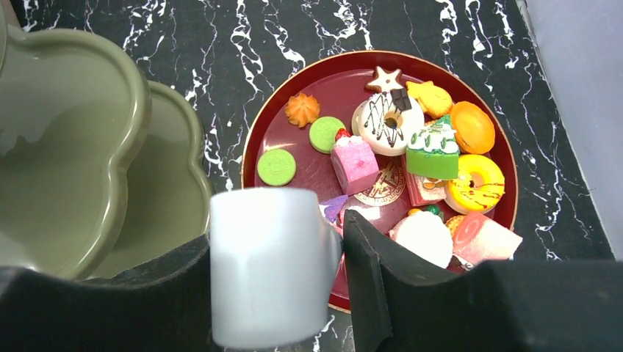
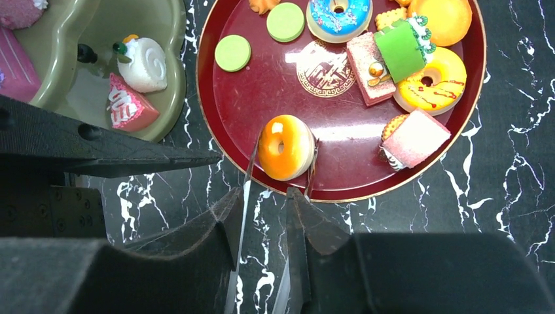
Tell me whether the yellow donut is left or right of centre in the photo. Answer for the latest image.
right

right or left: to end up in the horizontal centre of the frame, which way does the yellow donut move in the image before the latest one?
left

